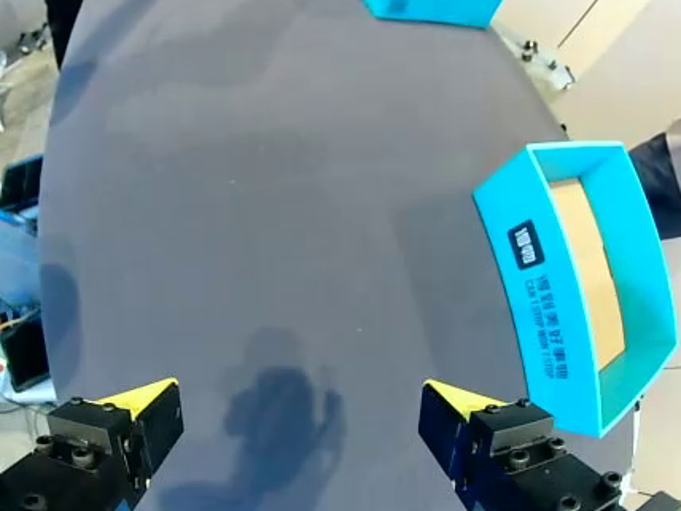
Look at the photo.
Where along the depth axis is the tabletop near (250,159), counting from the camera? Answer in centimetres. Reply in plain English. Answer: From the lens, the tabletop near (250,159) is about 42.6 centimetres away.
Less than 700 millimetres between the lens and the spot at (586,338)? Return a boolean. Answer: True
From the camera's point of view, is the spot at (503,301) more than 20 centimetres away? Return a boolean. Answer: True
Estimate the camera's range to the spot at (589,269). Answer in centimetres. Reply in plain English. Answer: The z-distance from the camera to the spot at (589,269) is 48.9 centimetres.
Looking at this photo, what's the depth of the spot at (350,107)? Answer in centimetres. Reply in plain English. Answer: Along the camera's viewing axis, the spot at (350,107) is 47.8 centimetres out.
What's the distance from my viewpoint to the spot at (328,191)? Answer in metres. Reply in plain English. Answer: The estimated depth of the spot at (328,191) from the camera is 0.433 metres.
